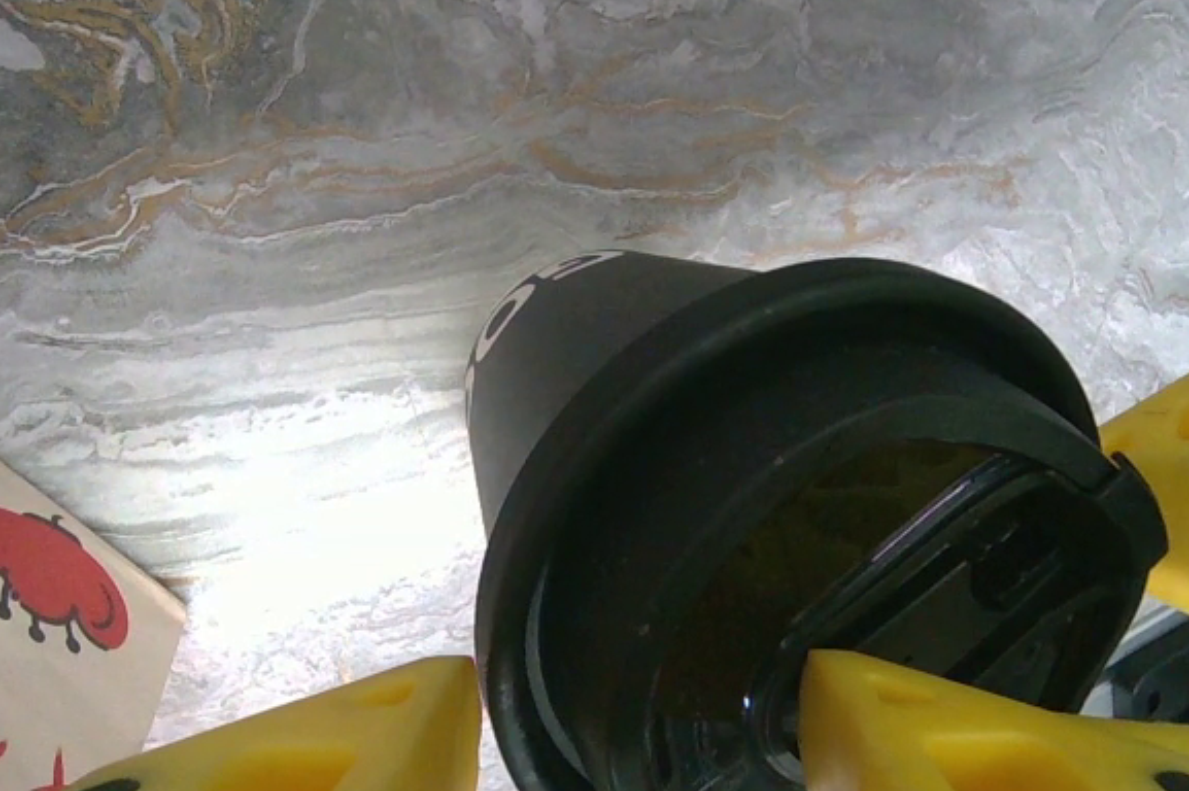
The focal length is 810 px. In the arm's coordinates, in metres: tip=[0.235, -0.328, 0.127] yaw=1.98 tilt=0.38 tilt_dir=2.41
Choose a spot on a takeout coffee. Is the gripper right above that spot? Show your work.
Takeout coffee: pixel (779, 516)
Where the gripper would land: (635, 698)
Error right in the picture ≈ 0.014 m
Error up in the picture ≈ 0.023 m
Picture right, in the arm's axes = (cos(yaw), sin(yaw)) = (cos(1.98), sin(1.98)) = (-0.398, 0.917)
Picture up, in the arm's axes = (-sin(yaw), cos(yaw)) = (-0.917, -0.398)
Move = error right · picture right + error up · picture up = 0.014 · (-0.398, 0.917) + 0.023 · (-0.917, -0.398) = (-0.027, 0.004) m
Goal = tip + move = (0.235, -0.328) + (-0.027, 0.004) = (0.208, -0.324) m
Distance to move = √((-0.027)² + 0.004²) = 0.027 m
Lined up (within 0.02 m)? 0.027 ≥ 0.02, so no
